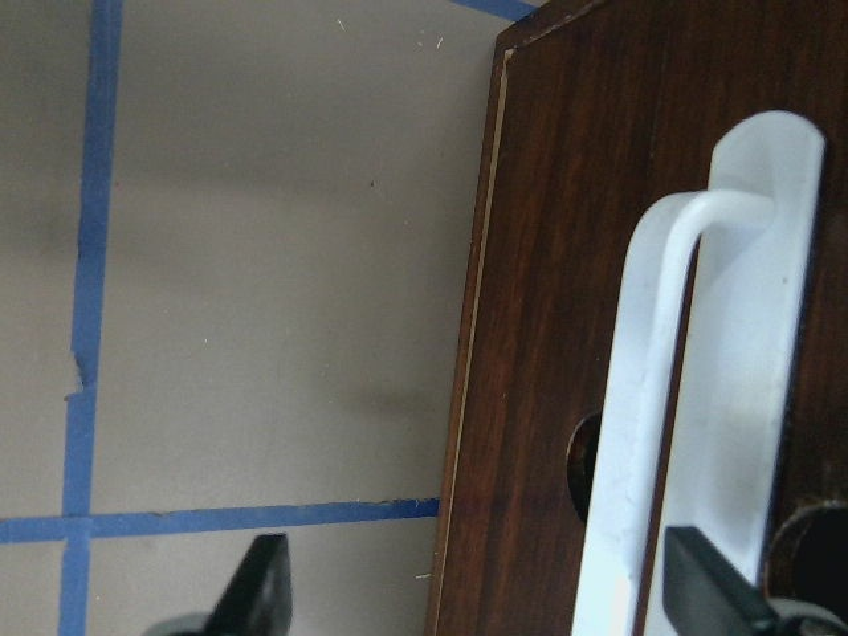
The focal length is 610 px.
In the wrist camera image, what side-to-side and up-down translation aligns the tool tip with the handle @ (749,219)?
Right: 0.062 metres, then up: 0.083 metres.
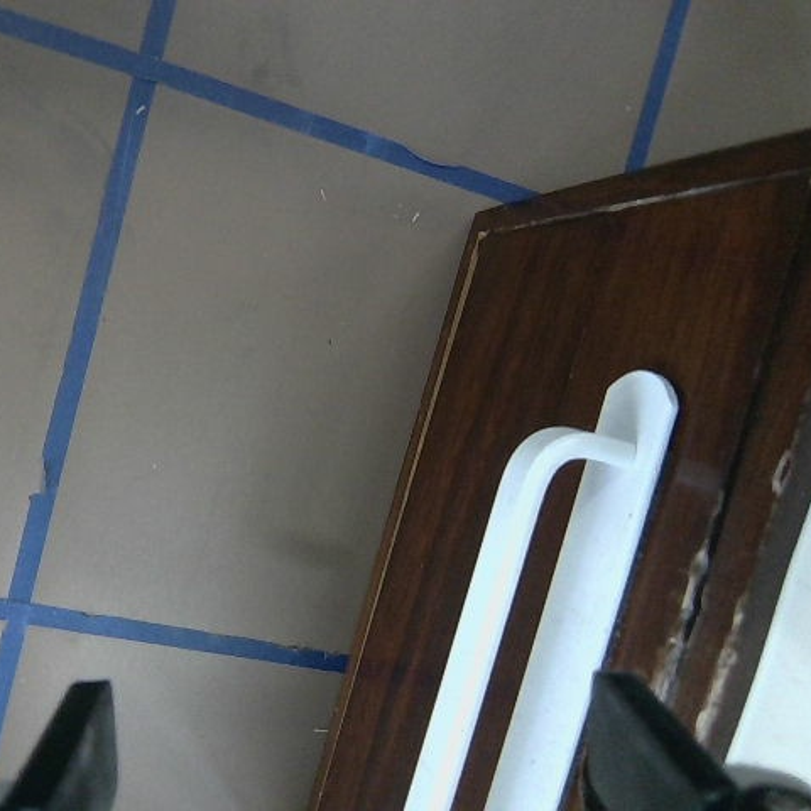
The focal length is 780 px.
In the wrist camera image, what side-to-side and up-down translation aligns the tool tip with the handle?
Right: 0.081 metres, then up: 0.042 metres.
